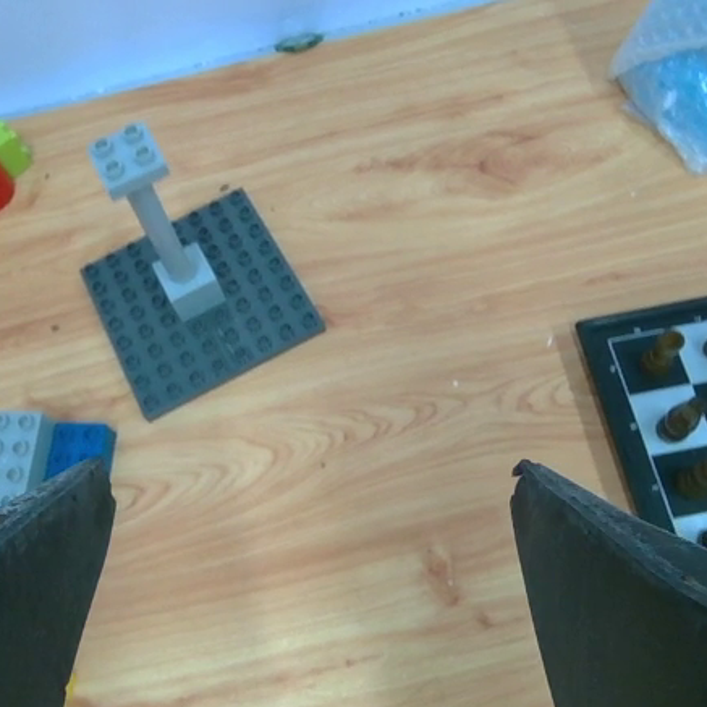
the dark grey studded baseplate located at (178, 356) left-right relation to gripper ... Left.
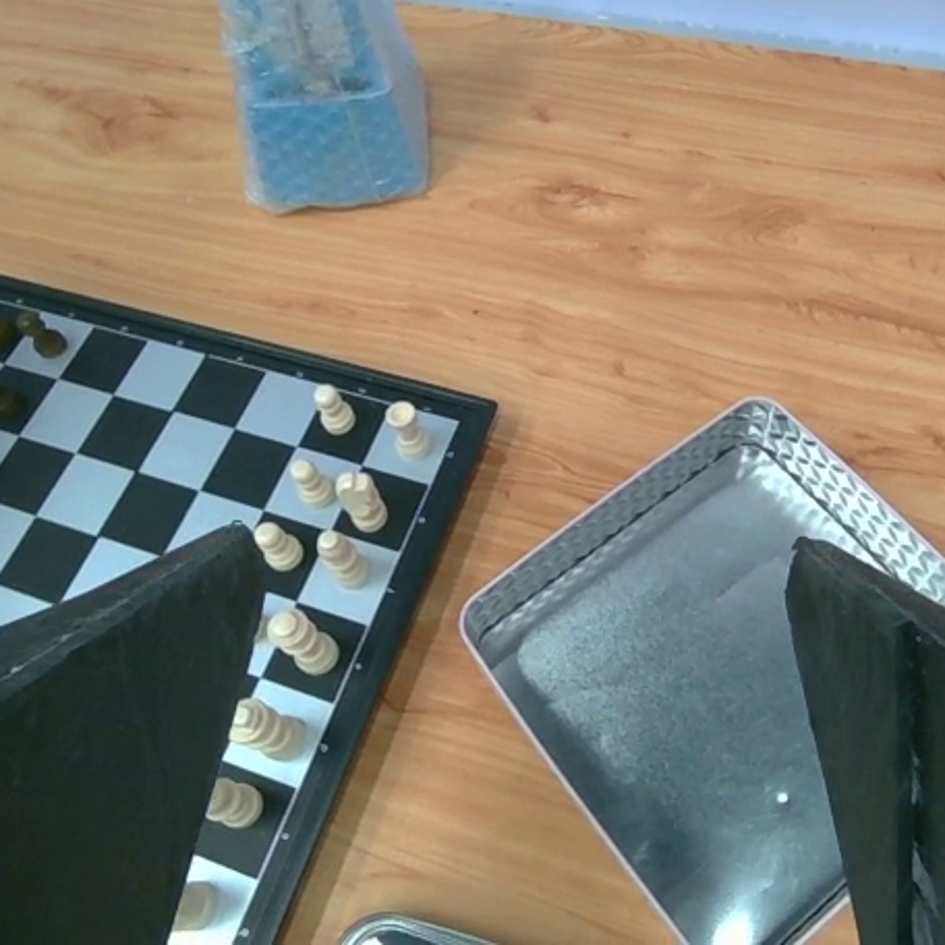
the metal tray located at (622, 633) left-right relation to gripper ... Right.
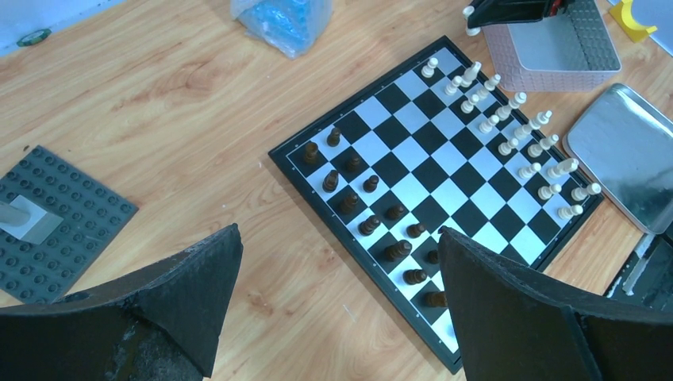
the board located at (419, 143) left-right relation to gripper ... Right.
